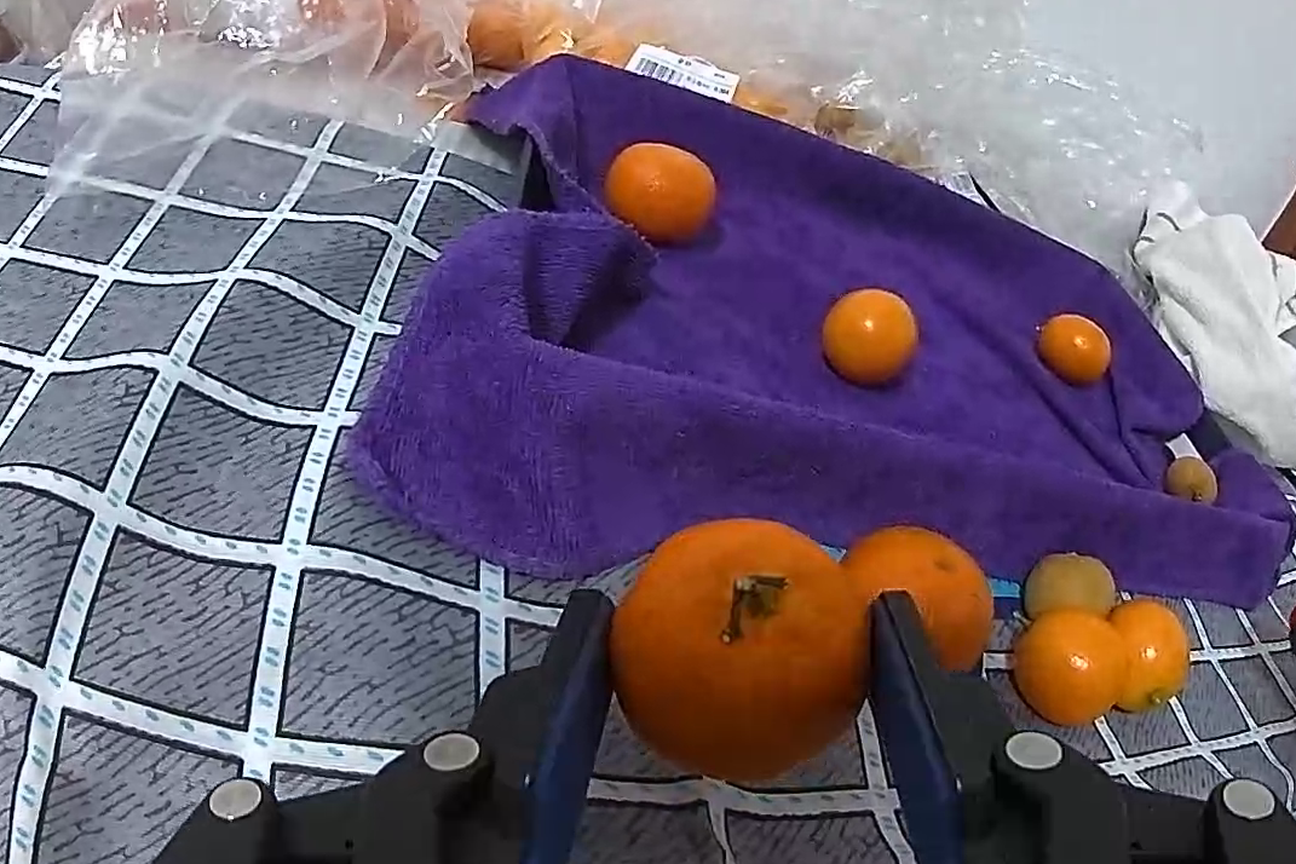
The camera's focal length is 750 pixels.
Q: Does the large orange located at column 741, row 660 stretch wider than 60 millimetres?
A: Nope
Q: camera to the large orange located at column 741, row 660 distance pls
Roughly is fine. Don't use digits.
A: One hundred three millimetres
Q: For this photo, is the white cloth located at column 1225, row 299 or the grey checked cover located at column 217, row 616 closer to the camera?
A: The grey checked cover
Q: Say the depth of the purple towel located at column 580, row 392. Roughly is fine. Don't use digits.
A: One hundred forty-eight millimetres
